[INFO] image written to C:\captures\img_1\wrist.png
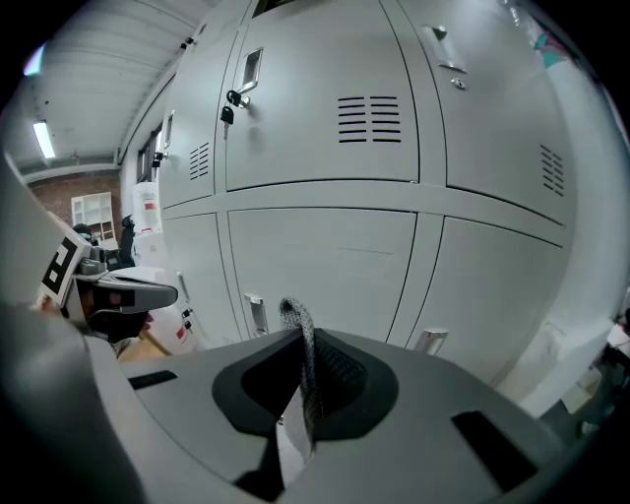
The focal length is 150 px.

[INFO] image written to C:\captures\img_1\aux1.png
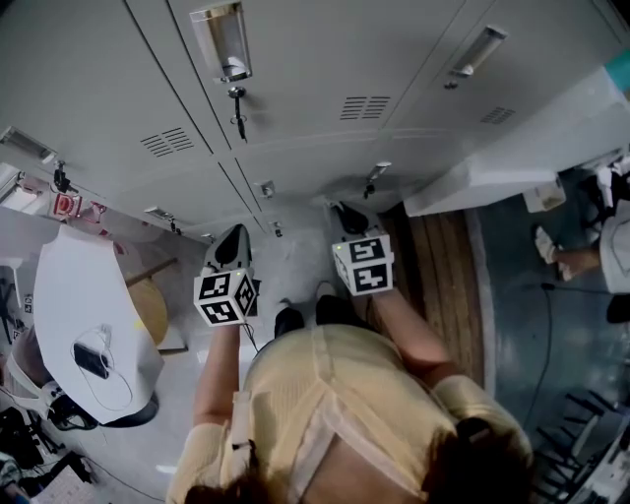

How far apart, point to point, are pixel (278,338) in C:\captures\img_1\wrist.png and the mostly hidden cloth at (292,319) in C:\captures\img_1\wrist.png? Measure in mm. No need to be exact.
23 mm
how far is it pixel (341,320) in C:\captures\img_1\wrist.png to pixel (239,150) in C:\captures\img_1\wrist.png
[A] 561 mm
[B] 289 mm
[B]
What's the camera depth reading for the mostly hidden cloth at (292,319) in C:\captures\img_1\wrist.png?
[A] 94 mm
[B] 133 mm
[A]
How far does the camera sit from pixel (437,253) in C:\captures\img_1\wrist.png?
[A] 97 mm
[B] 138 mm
[B]
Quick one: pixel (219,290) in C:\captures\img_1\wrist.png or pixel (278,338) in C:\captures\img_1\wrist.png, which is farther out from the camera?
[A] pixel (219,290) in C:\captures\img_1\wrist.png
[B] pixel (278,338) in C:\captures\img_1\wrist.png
[A]
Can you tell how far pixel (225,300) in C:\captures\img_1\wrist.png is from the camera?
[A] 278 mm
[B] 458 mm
[A]
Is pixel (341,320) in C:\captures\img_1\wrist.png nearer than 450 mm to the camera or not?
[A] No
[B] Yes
[B]
